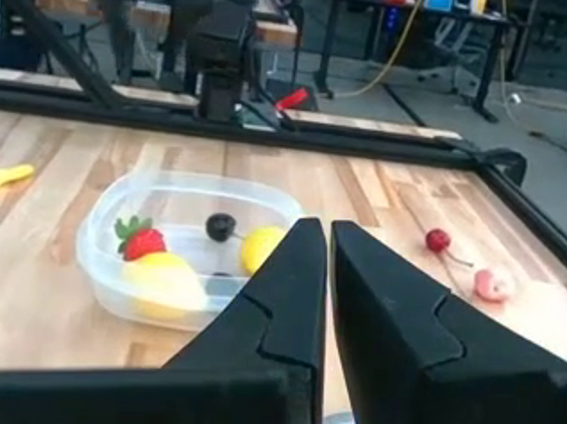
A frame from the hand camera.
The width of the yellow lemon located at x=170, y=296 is 44 mm.
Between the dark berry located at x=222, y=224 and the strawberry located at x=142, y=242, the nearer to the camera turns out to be the strawberry.
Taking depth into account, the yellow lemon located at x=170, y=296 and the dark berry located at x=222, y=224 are 137 mm apart.
